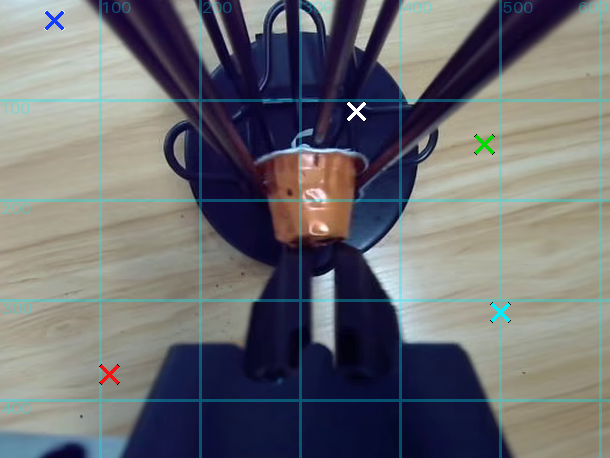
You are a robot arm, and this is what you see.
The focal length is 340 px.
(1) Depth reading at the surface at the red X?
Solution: ~17.1 cm
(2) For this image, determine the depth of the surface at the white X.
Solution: ~17.1 cm
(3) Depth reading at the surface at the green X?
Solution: ~17.8 cm
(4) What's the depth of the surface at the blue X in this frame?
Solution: ~17.4 cm
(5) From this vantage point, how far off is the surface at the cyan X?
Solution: ~17.8 cm
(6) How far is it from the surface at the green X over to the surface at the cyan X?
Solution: ~8.9 cm
